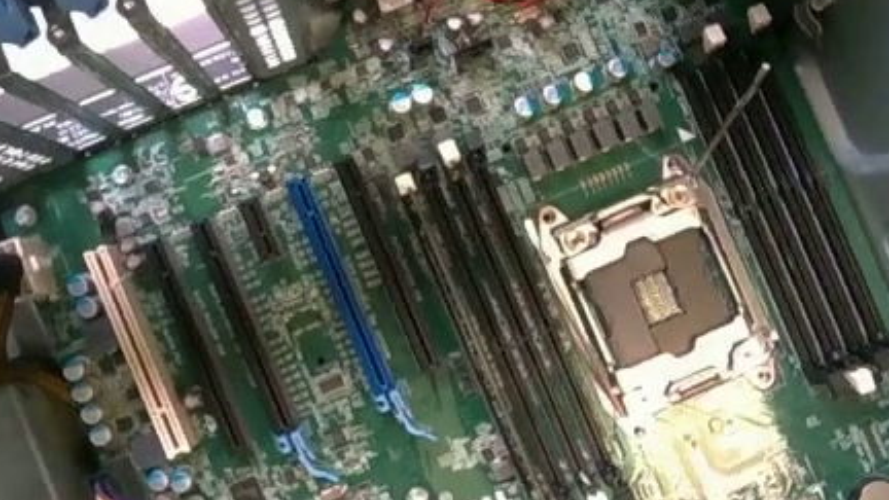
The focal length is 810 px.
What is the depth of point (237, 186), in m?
0.326
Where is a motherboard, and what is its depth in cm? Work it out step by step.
Pixel: (451, 266)
Edges: (108, 498), (843, 185)
Apparent span = sqrt((843 - 108)^2 + (498 - 185)^2) = 799 px
Real span ≈ 31.3 cm
Distance = focal length * real span / apparent span = 810 * 31.3 / 799 = 31.7 cm
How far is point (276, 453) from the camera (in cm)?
32.2
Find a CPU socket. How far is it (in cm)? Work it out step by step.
Pixel: (649, 272)
Edges: (618, 204), (701, 390)
Apparent span = sqrt((701 - 618)^2 + (390 - 204)^2) = 204 px
Real span ≈ 8.1 cm
Distance = focal length * real span / apparent span = 810 * 8.1 / 204 = 32.2 cm
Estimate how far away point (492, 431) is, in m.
0.325
